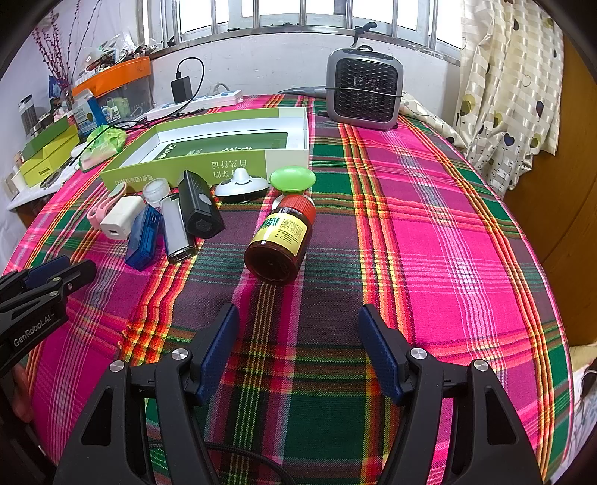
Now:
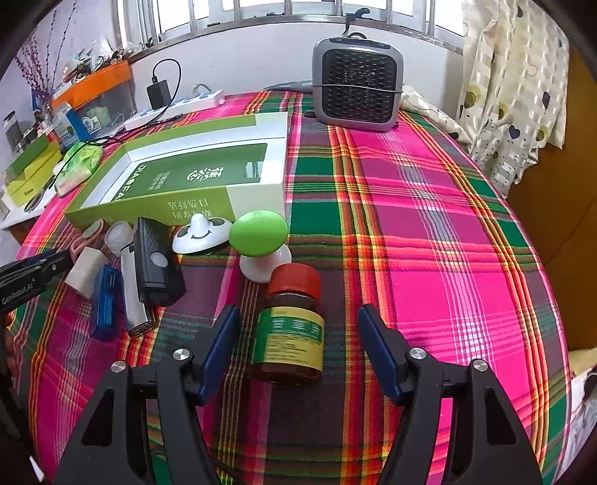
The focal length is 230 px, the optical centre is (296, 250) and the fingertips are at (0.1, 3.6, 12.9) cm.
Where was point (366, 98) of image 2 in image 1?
[371, 100]
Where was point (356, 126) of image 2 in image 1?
[362, 124]
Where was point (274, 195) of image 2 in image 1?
[302, 161]
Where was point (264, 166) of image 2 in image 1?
[287, 146]
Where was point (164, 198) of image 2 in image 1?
[208, 157]
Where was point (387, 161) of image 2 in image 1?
[387, 150]
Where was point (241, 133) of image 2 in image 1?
[264, 123]
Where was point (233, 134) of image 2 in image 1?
[256, 124]
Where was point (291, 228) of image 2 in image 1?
[313, 186]
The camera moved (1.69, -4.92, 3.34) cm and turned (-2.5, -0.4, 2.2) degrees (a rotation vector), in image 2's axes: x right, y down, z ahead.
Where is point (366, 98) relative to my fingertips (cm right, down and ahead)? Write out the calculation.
Same point in image 1: (371, 100)
Lens distortion: too large to triangulate
Estimated depth ≈ 23.3 cm
Right of the camera ≈ 8.7 cm
Down from the camera ≈ -19.1 cm
Offset = (right, down, depth) - fingertips = (8.7, -19.1, 23.3) - (0.1, 3.6, 12.9) = (8.6, -22.7, 10.4) cm
Between the fingers? no
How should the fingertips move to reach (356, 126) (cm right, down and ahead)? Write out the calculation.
Same point in image 1: (362, 124)
Lens distortion: too large to triangulate
Estimated depth ≈ 26.8 cm
Right of the camera ≈ 8.0 cm
Down from the camera ≈ -16.6 cm
Offset = (right, down, depth) - fingertips = (8.0, -16.6, 26.8) - (0.1, 3.6, 12.9) = (7.9, -20.2, 13.9) cm
Between the fingers? no
